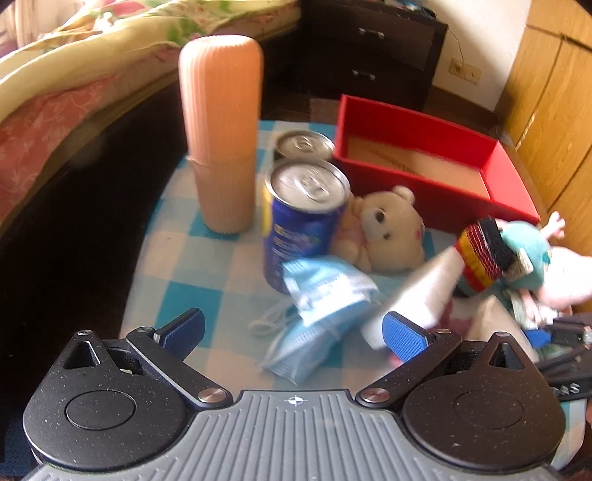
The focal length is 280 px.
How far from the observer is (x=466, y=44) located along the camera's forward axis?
0.874 m

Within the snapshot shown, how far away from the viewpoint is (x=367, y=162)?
37.8cm

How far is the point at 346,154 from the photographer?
1.209 ft

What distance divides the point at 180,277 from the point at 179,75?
1.361 feet

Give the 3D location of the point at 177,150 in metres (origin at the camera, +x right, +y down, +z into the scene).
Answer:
(-0.239, -0.203, 0.499)

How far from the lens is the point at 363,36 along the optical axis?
78.5cm

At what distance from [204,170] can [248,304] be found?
0.394 ft

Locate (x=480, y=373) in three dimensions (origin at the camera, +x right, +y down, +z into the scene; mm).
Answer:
(53, 35, 61)

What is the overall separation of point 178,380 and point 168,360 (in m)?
0.012

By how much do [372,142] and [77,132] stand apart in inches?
17.57

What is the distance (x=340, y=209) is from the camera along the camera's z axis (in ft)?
0.558

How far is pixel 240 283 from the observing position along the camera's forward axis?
0.819 feet

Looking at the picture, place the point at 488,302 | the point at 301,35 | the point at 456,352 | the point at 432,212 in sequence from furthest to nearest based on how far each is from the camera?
1. the point at 301,35
2. the point at 432,212
3. the point at 488,302
4. the point at 456,352

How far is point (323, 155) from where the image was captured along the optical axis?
0.752ft

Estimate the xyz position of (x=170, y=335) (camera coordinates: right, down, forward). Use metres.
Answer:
(-0.050, 0.034, 0.099)

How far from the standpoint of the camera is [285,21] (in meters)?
0.695

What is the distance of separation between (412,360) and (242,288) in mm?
191

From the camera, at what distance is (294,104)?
1019 millimetres

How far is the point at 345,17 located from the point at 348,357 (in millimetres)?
1098

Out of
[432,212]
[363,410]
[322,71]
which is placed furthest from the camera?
[322,71]

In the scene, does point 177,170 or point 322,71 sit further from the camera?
point 322,71

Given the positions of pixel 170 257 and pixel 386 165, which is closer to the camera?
pixel 170 257
